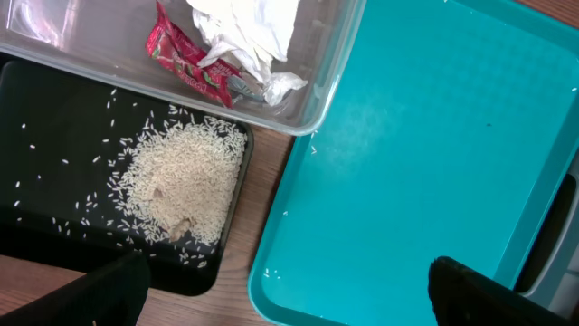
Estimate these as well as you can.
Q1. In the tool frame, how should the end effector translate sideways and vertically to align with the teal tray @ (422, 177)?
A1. Right by 0.150 meters, then down by 0.089 meters

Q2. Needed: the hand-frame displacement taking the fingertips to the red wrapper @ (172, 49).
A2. Left by 0.103 meters, then up by 0.050 meters, then forward by 0.199 meters

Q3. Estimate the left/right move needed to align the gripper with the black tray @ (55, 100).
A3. Left by 0.239 meters

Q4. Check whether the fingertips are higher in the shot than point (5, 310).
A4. Yes

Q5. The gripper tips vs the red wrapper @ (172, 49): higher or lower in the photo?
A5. Lower

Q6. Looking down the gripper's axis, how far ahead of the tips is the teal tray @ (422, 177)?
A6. 0.223 meters

